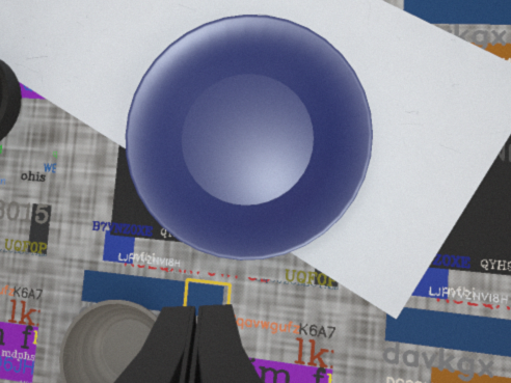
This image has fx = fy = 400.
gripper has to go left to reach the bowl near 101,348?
yes
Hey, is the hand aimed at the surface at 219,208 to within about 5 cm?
yes
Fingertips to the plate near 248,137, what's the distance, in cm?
23.1 cm
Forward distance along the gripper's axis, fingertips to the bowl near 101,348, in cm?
19.7 cm
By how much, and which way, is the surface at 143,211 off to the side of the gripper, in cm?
left: 6.3 cm
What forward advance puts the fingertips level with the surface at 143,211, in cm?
22.8 cm
